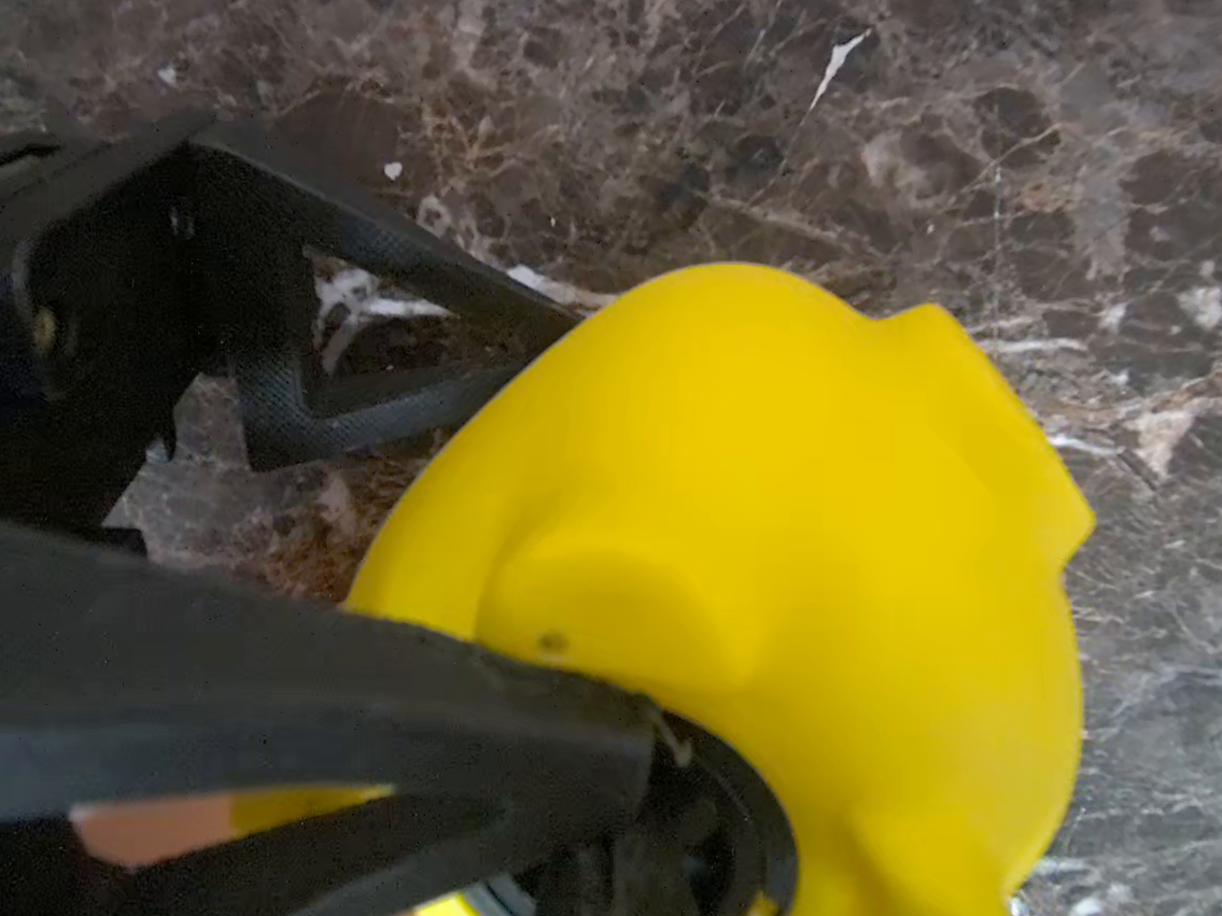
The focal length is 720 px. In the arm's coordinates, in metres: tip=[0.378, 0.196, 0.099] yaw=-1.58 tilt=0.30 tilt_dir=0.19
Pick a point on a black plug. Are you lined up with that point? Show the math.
Black plug: at (746, 846)
Going straight down, the gripper lands at: (639, 569)
Offset right in the picture ≈ 0.015 m
Offset up in the picture ≈ 0.005 m (measured in the arm's xy plane; from this camera angle, the point appears below the landing spot)
Picture right, in the arm's axes = (cos(yaw), sin(yaw)) = (cos(-1.58), sin(-1.58)) = (-0.009, -1.000)
Picture up, in the arm's axes = (-sin(yaw), cos(yaw)) = (1.000, -0.009)
Move = offset right × picture right + offset up × picture up = 0.015 × (-0.009, -1.000) + 0.005 × (1.000, -0.009) = (0.005, -0.015) m
New position = tip + move = (0.378, 0.196) + (0.005, -0.015) = (0.383, 0.181) m
Distance to move = √(0.005² + (-0.015)²) = 0.016 m
Lined up (within 0.02 m)? 0.016 < 0.02, so yes
